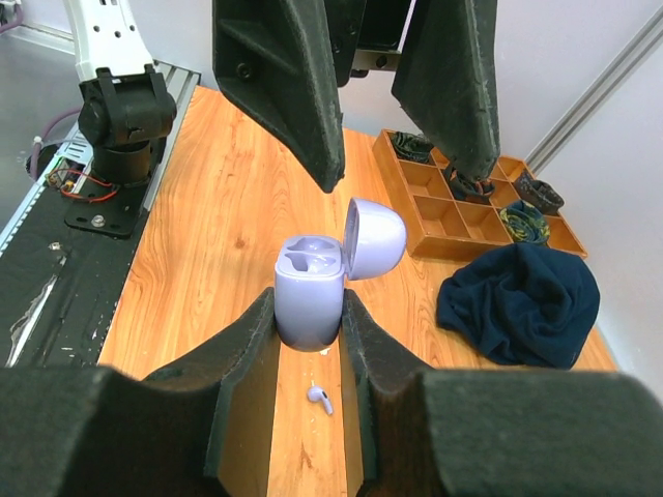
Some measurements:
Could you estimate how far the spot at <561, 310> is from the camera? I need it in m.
That's 0.497 meters.

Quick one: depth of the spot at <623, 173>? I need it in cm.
Roughly 70.2 centimeters.

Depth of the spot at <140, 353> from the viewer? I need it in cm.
It's roughly 39.1 centimeters from the lens.

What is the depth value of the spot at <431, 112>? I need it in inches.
Roughly 6.2 inches from the viewpoint.

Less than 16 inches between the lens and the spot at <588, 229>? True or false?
false

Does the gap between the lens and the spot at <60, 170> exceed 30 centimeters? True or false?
true

